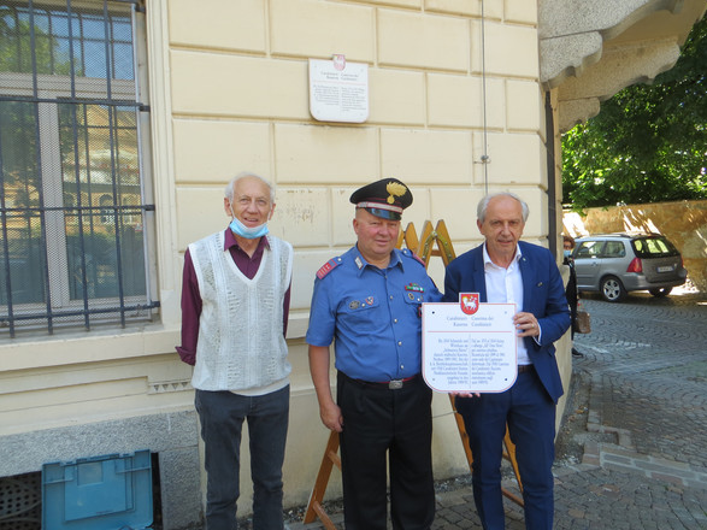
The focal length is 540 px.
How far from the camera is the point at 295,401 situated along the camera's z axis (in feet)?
11.4

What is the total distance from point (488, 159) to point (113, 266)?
265 centimetres

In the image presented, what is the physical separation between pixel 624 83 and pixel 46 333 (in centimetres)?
583

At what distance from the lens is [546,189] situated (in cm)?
468

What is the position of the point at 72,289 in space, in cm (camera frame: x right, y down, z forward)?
(-167, 15, 323)

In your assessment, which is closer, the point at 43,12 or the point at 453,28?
the point at 43,12

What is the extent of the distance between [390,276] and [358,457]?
2.86ft

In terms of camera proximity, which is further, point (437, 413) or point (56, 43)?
point (437, 413)

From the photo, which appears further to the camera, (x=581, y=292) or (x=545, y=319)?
(x=581, y=292)

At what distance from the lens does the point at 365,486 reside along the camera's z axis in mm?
2601

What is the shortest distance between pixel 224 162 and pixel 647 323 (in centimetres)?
932

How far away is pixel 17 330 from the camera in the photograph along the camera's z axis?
10.1 feet

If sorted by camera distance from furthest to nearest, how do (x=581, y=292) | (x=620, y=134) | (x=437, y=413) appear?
(x=581, y=292)
(x=620, y=134)
(x=437, y=413)

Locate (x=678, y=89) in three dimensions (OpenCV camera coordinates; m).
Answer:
(5.66, -3.05, 9.38)

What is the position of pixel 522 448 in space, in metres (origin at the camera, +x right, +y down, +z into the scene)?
(0.86, 0.93, 2.75)

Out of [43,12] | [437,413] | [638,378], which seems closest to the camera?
[43,12]

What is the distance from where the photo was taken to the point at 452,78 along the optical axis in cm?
387

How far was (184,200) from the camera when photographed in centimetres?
323

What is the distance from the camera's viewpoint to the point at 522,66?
406 centimetres

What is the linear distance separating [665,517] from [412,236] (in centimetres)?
231

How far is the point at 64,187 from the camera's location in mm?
3195

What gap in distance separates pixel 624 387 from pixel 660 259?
7861 mm

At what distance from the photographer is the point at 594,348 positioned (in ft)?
26.6
